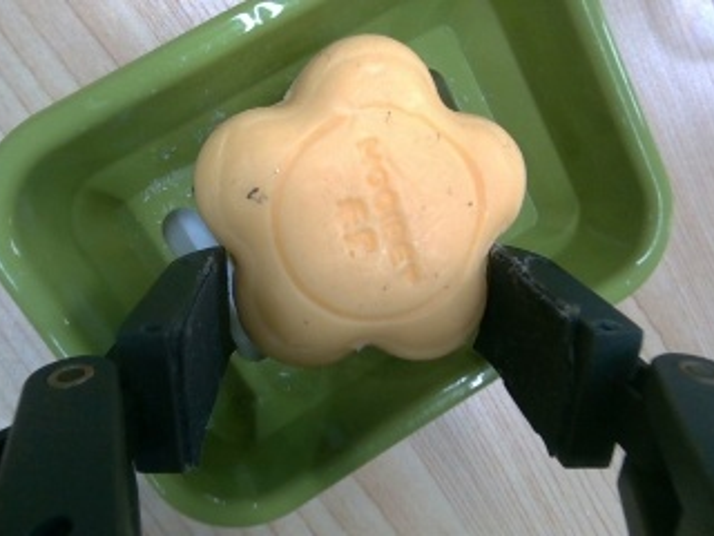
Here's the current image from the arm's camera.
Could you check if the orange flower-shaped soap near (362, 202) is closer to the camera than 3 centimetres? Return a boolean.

false

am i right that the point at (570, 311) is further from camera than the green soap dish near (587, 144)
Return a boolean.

false

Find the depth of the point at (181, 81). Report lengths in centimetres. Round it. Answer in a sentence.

The estimated depth of the point at (181, 81) from the camera is 8 centimetres.

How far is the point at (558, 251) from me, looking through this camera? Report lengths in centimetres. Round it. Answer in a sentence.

Measured from the camera, the point at (558, 251) is 12 centimetres away.

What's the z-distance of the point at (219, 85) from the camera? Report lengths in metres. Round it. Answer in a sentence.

The z-distance from the camera to the point at (219, 85) is 0.09 metres.

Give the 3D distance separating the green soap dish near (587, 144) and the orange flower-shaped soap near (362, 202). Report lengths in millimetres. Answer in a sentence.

A string stretched from the green soap dish near (587, 144) to the orange flower-shaped soap near (362, 202) would measure 62 millimetres.

